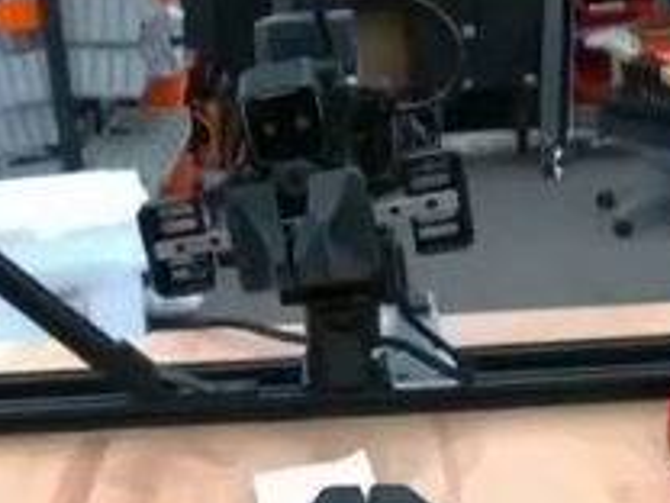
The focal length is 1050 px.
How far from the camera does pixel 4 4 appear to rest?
253.7 cm

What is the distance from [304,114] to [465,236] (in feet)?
0.359

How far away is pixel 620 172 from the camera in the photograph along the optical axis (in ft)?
13.920

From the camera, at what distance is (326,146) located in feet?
1.909

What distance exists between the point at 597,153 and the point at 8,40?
2647 millimetres

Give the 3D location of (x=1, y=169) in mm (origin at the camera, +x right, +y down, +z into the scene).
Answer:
(-878, -213, 2708)

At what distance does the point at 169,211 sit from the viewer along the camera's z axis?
1.931 feet

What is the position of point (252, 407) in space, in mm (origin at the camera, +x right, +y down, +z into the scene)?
(-61, 114, 749)

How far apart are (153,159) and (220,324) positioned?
6.428ft

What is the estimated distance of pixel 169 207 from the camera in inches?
23.19

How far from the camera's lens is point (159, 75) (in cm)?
273.9

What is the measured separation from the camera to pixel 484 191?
4193 millimetres

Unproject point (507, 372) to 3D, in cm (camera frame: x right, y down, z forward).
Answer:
(12.5, 9.0, 77.4)

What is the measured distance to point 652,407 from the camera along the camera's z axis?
74.2 centimetres

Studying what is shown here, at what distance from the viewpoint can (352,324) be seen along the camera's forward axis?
2.438 feet

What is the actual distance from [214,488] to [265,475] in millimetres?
36

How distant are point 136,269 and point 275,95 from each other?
182.7cm

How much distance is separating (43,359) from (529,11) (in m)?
3.715
